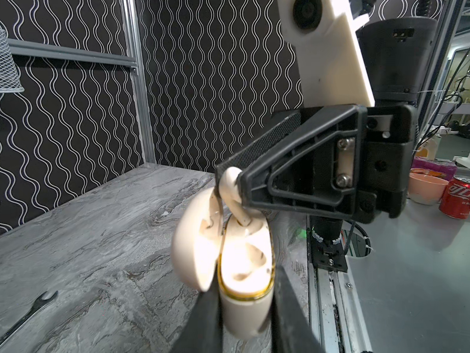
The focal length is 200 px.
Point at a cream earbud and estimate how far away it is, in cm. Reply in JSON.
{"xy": [230, 184], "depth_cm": 9.1}
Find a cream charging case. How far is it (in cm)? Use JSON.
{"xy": [244, 315], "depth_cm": 6.6}
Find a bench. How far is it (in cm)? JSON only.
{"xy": [79, 244], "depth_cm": 45.2}
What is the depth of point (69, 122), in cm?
61.9
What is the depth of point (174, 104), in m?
0.841
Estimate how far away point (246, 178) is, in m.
0.087
